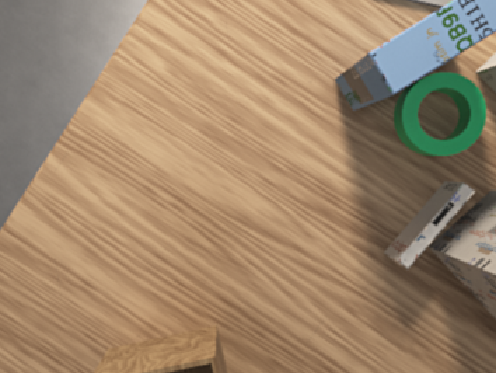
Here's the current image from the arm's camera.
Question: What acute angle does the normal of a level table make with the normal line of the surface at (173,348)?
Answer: 90 degrees

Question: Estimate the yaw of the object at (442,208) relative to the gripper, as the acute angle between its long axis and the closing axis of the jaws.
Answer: 53 degrees

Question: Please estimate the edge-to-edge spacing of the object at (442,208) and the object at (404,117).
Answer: 0.017 meters

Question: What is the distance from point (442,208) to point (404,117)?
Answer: 0.060 meters

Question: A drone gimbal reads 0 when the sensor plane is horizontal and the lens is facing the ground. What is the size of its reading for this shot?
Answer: 3 degrees

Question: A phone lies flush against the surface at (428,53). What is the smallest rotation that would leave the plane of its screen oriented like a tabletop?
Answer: 0 degrees

